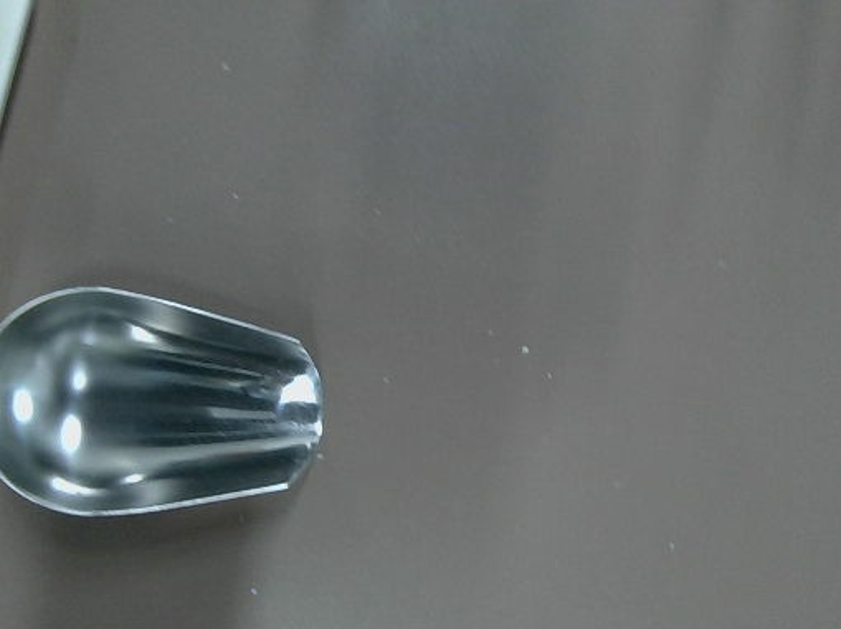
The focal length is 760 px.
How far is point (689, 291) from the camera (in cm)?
38.9
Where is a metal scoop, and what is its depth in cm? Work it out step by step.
Pixel: (151, 401)
Opposite edges: (95, 288), (95, 514)
Span in pixels = 514 - 288 = 226 px
True span ≈ 10.1 cm
Distance from the camera = focal length * true span / span in pixels = 760 * 10.1 / 226 = 34.0 cm
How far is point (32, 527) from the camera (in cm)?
36.6
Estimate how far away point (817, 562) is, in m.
0.39
